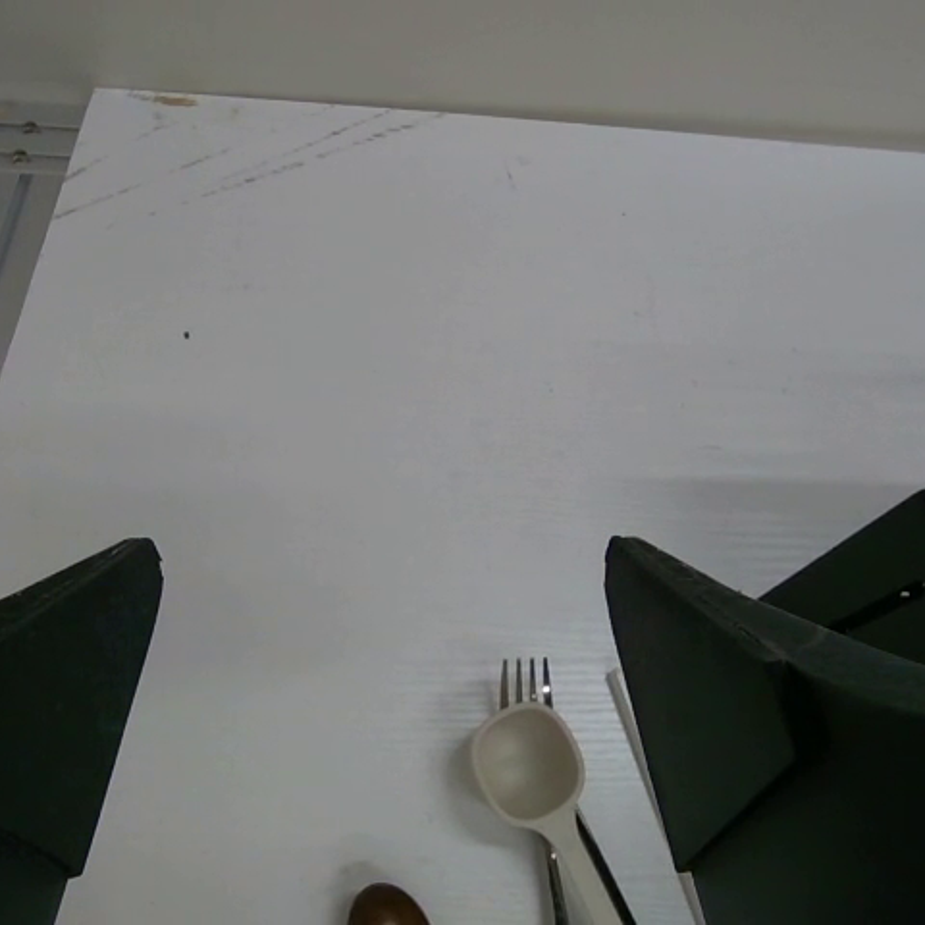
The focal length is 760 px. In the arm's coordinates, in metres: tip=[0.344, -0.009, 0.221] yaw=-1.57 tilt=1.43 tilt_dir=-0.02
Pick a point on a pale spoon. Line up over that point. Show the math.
Pale spoon: pixel (528, 767)
Where the gripper would land: (354, 759)
Offset right in the image ≈ 0.076 m
Offset up in the image ≈ -0.004 m
Image right, in the arm's axes = (cos(yaw), sin(yaw)) = (cos(-1.57), sin(-1.57)) = (0.001, -1.000)
Image up, in the arm's axes = (-sin(yaw), cos(yaw)) = (1.000, 0.001)
Move = offset right * image right + offset up * image up = 0.076 * (0.001, -1.000) + (-0.004) * (1.000, 0.001) = (-0.004, -0.076) m
Goal = tip + move = (0.344, -0.009) + (-0.004, -0.076) = (0.340, -0.085) m
Length of the move = sqrt((-0.004)^2 + (-0.076)^2) = 0.076 m
Lined up before the move (within 0.02 m)? 0.076 >= 0.02, so no
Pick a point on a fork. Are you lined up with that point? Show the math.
Fork: pixel (527, 681)
Where the gripper would land: (354, 759)
Offset right in the image ≈ 0.079 m
Offset up in the image ≈ 0.035 m
Image right, in the arm's axes = (cos(yaw), sin(yaw)) = (cos(-1.57), sin(-1.57)) = (0.001, -1.000)
Image up, in the arm's axes = (-sin(yaw), cos(yaw)) = (1.000, 0.001)
Move = offset right * image right + offset up * image up = 0.079 * (0.001, -1.000) + 0.035 * (1.000, 0.001) = (0.035, -0.079) m
Goal = tip + move = (0.344, -0.009) + (0.035, -0.079) = (0.379, -0.088) m
Length of the move = sqrt(0.035^2 + (-0.079)^2) = 0.086 m
Lined up (within 0.02 m)? 0.086 >= 0.02, so no
